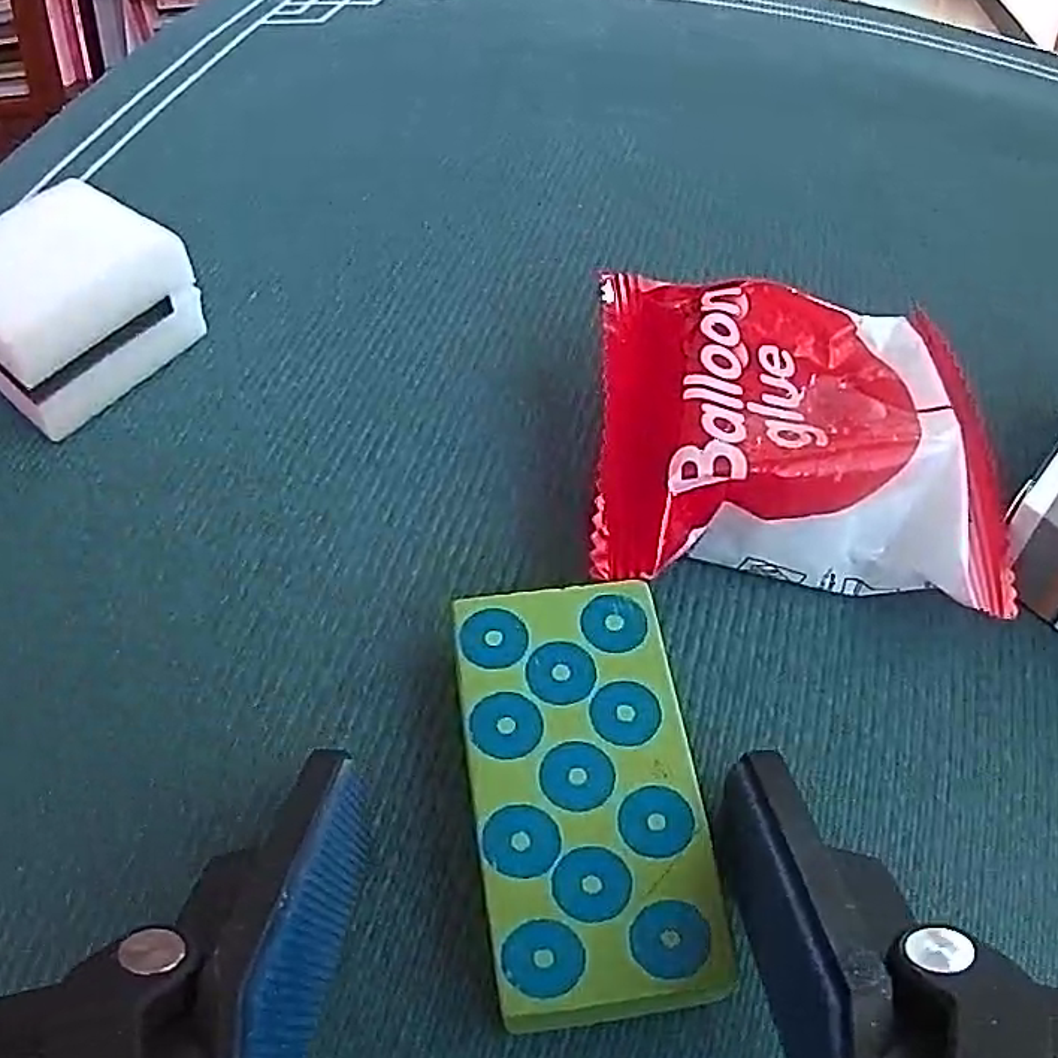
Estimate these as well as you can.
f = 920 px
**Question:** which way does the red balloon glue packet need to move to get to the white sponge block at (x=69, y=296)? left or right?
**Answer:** left

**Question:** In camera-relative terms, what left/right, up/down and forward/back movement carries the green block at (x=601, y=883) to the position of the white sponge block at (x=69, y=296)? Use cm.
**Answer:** left: 10.1 cm; up: 8.9 cm; forward: 5.2 cm

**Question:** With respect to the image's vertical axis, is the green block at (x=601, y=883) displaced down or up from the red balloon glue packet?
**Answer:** down

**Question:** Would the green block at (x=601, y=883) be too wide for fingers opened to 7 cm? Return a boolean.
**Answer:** false

